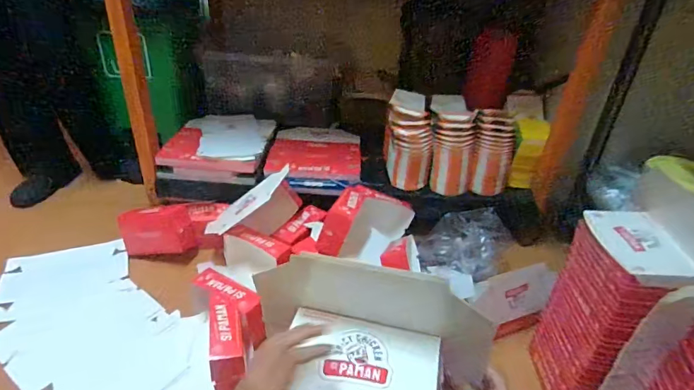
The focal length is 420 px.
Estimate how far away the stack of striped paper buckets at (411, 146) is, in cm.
126.3
